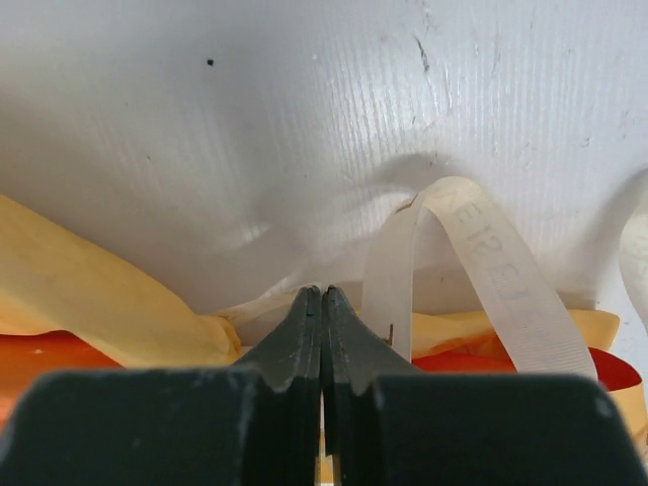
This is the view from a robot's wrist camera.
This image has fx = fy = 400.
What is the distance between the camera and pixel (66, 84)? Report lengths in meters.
Close to 0.15 m.
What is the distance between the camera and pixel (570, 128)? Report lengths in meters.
Close to 0.17 m.
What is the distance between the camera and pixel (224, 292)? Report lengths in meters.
Close to 0.19 m.
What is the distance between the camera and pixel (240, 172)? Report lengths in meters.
Close to 0.16 m.
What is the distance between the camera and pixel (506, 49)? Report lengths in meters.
Close to 0.15 m.
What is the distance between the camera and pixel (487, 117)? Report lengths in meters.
Close to 0.16 m.
